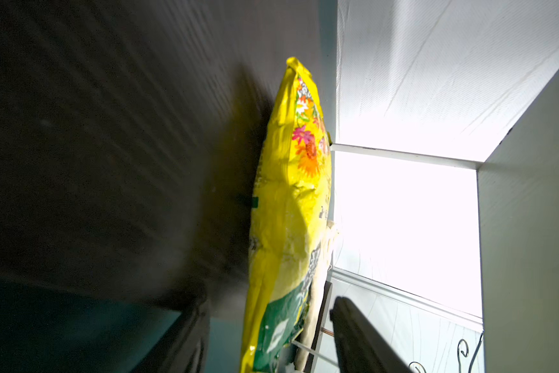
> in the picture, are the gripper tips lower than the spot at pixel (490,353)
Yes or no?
no
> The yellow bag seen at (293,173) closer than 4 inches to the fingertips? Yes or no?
yes
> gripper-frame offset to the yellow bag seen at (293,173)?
0.4 inches right, 1.9 inches up, 1.1 inches forward
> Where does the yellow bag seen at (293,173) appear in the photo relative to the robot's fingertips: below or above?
above
